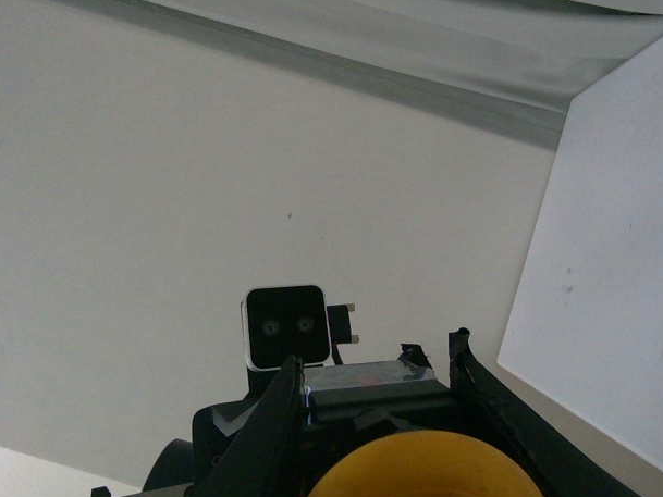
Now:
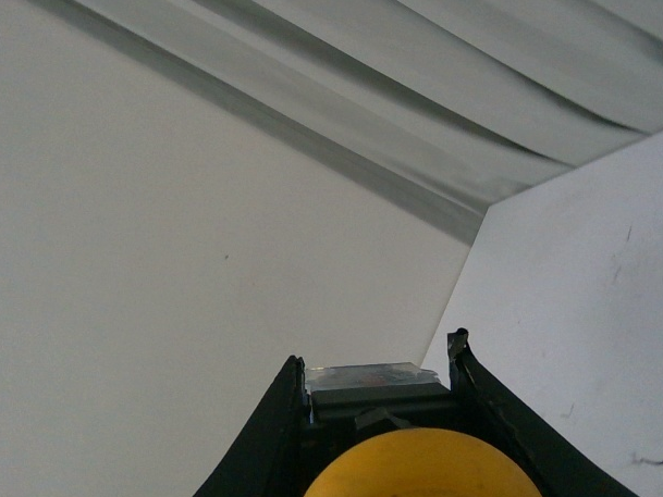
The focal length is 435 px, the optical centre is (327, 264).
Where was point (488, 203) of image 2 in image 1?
[570, 96]
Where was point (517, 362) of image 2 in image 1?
[635, 272]
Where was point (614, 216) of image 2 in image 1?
out of view
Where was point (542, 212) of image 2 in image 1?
[645, 88]
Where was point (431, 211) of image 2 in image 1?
[502, 120]
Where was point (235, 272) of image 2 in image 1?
[302, 229]
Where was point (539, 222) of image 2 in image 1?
[641, 101]
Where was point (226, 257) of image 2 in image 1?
[290, 215]
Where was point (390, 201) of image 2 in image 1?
[452, 119]
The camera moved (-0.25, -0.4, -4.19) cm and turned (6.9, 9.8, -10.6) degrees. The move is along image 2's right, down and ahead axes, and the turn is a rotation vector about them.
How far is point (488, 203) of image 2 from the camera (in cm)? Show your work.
Match in image 1: (570, 96)
Lens distortion: small
Corrected for the turn = (570, 96) rotated by (-6.9, -9.8, 10.6) degrees = (493, 199)
Shift in x = 493 − 488 = 5 px, too small to triangulate
Depth ≈ 85.2 cm
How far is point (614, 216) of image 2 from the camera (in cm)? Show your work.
Match in image 1: out of view, so can't triangulate
Depth ≈ 51.6 cm
